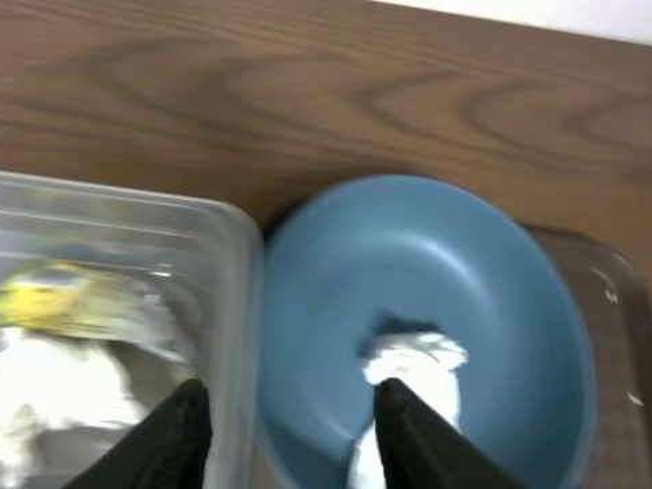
Question: sideways offset the dark-blue bowl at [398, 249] vs gripper
Answer: 7.4 cm right

Question: gripper pushed 40 cm where it points... still short of the dark-blue bowl? (Y/N)
Answer: N

